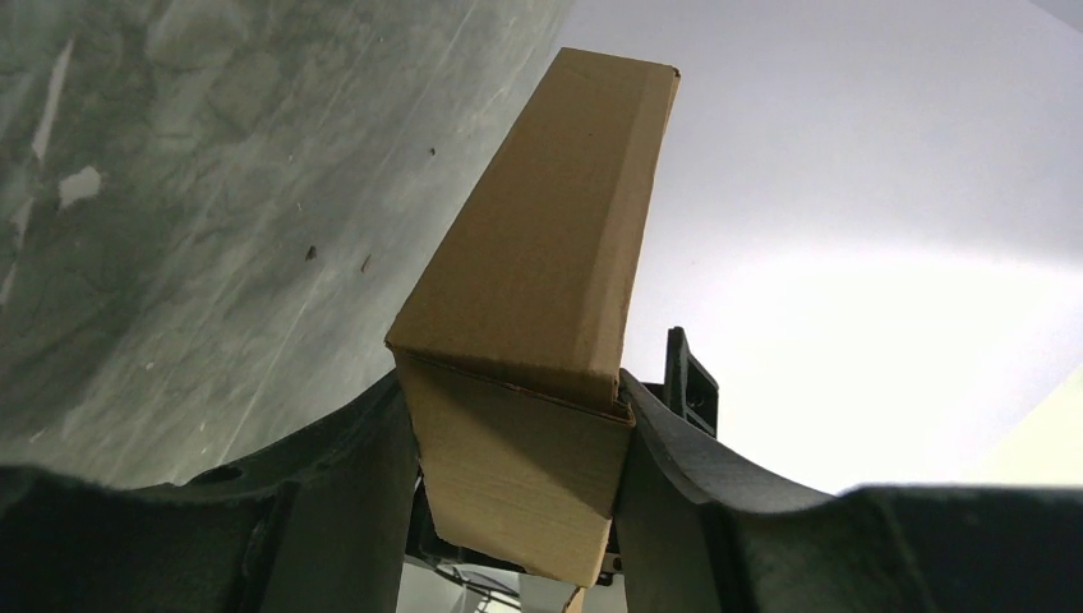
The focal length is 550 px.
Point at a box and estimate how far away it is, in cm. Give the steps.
Position in the image: (506, 337)
Edge pixels: (410, 295), (624, 323)
Size in pixels = √((624 - 410)² + (323 - 295)²) = 216 px
Real size ≈ 4.7 cm
Distance = focal length · real size / size in pixels = 550 · 4.7 / 216 = 12.0 cm
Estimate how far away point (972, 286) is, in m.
0.722
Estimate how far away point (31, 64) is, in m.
0.071
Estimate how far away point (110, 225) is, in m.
0.098
